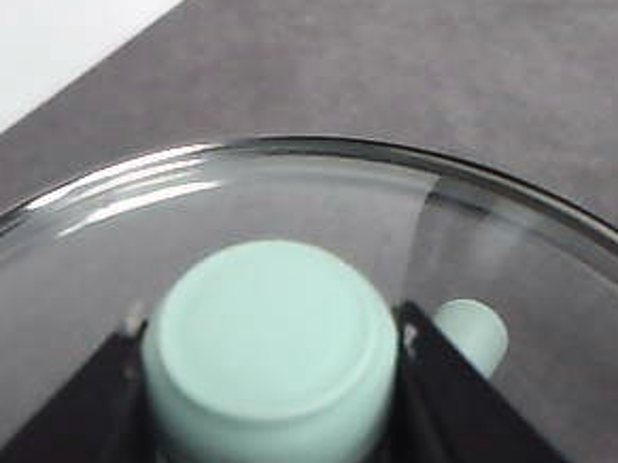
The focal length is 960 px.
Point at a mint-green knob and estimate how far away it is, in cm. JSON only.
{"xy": [270, 343], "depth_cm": 10.9}
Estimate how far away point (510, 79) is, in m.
0.704
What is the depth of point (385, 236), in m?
0.192
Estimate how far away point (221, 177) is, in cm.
20.1
